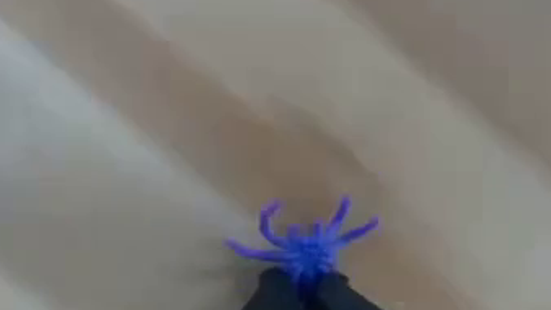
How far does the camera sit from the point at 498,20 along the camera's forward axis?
0.104 metres

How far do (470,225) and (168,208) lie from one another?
62mm

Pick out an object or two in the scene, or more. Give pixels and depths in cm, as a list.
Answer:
- purple spider trinket [300, 250]: 10.9 cm

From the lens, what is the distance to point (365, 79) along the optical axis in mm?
105

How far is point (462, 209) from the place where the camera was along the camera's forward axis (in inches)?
4.31

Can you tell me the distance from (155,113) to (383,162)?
0.153ft

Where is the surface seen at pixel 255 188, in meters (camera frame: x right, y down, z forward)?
(-0.004, 0.007, 0.108)

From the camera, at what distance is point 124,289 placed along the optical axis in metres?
0.110

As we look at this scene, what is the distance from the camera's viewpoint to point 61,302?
110 mm

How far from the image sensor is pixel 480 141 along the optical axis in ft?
0.353

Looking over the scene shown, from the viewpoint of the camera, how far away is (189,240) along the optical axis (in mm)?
109

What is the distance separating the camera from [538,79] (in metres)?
0.106

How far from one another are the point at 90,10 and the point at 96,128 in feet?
0.073

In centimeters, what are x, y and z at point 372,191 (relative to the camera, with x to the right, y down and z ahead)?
(2.0, 0.8, 10.9)

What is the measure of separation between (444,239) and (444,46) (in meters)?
0.039
